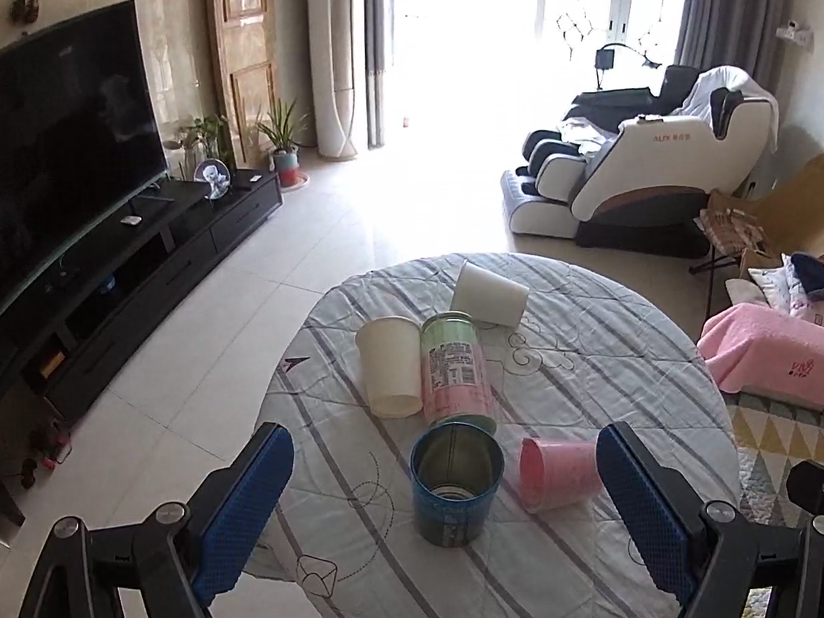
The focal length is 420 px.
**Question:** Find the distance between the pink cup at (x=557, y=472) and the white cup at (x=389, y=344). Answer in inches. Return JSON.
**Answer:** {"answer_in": 8.1}

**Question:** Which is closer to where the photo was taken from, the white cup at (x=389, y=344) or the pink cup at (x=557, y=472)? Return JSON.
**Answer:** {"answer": "pink cup"}

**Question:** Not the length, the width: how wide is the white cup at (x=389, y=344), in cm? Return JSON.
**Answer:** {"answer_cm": 6.0}

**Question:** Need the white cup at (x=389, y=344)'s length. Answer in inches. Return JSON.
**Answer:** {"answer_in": 4.0}

